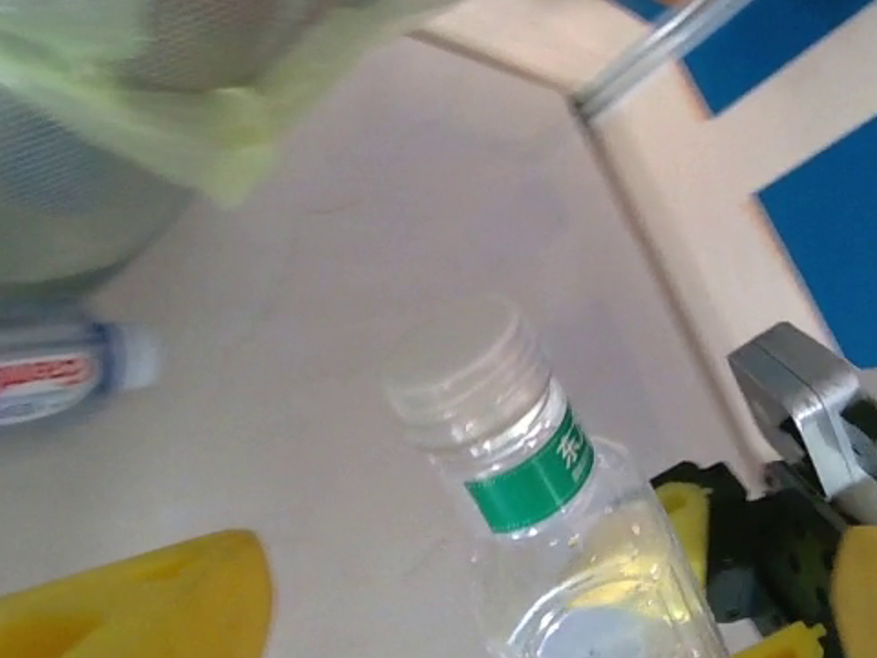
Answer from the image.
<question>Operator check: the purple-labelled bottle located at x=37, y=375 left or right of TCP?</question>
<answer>Easy: left.</answer>
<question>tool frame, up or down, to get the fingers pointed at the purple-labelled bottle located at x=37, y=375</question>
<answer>You'd move down.</answer>
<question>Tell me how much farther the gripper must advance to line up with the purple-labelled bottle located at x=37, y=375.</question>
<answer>It's 16.9 cm.</answer>
